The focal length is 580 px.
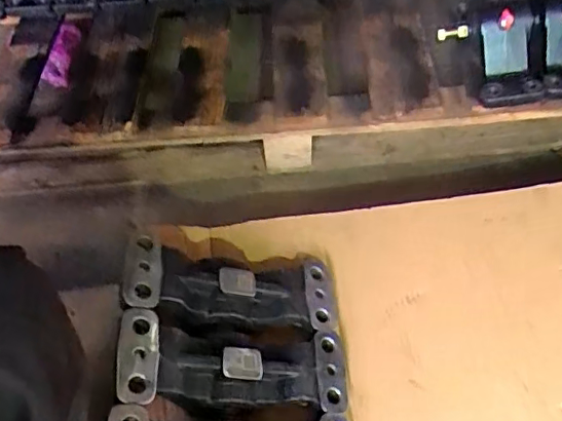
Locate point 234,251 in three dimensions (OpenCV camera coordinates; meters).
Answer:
(-0.057, 0.050, 0.712)

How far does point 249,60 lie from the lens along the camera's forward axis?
50.61 inches

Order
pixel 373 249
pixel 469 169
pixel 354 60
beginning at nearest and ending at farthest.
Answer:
pixel 373 249 < pixel 469 169 < pixel 354 60

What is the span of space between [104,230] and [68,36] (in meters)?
0.46

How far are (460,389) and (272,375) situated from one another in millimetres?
197

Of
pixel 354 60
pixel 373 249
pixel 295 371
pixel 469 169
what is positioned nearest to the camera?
pixel 295 371

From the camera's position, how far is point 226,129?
0.88 meters

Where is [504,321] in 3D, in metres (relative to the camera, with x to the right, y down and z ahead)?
(0.238, 0.118, 0.617)

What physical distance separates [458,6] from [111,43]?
602 mm

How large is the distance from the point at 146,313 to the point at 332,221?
27.8cm

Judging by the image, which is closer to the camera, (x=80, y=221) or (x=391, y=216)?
(x=391, y=216)

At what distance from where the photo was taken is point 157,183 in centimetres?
96.8

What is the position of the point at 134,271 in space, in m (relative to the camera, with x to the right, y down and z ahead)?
(-0.140, 0.058, 0.549)

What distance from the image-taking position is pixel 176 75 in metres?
1.05

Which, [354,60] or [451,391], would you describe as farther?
[354,60]

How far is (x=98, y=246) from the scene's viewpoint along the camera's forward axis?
95.3cm

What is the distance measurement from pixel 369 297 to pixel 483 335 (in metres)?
0.13

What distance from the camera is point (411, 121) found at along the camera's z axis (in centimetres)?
84.7

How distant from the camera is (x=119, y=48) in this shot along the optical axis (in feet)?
3.40

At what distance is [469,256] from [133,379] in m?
0.39

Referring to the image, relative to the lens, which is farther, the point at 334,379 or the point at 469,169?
the point at 469,169

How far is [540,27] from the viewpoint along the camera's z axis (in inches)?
33.76

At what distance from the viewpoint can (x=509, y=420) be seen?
1.854 feet
